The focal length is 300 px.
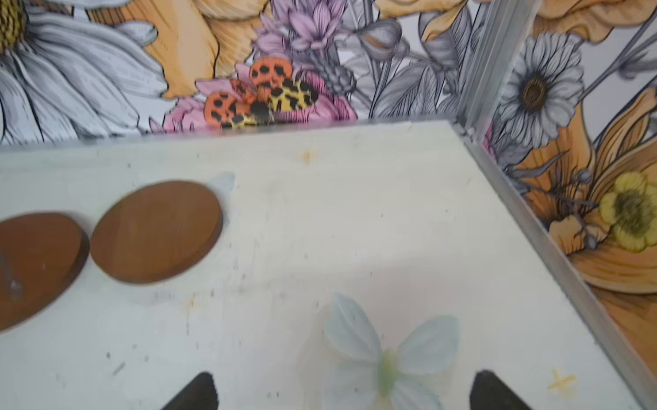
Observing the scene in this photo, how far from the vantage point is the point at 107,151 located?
37.4 cm

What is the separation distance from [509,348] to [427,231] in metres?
0.114

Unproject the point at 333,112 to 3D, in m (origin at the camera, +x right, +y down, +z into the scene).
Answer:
(0.008, -0.125, 0.444)

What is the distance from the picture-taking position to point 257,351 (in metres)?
0.218

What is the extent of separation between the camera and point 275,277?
0.848 ft

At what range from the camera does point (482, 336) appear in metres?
0.222

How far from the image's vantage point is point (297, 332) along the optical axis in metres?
0.226

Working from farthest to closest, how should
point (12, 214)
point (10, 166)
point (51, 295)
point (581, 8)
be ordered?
point (10, 166), point (12, 214), point (581, 8), point (51, 295)

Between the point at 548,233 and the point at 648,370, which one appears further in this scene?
the point at 548,233

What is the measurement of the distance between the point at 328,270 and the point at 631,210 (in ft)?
0.909

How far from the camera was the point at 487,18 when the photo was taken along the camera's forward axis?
37.6cm

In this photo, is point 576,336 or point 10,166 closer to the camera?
point 576,336

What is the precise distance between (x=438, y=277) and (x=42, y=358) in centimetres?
30.5

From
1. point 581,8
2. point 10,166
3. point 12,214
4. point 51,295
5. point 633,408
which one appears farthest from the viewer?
point 10,166

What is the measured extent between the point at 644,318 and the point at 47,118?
67.9cm

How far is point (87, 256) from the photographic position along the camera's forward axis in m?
0.277

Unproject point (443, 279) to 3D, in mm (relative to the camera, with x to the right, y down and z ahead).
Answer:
(102, 62, 255)

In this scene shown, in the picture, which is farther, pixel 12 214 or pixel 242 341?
pixel 12 214

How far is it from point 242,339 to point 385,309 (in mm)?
113

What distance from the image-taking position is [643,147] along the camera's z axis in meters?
0.242

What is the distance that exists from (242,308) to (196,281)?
50 mm

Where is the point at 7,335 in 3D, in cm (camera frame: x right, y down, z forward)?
(-23.7, 9.1, 22.9)

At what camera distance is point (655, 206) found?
0.773 feet
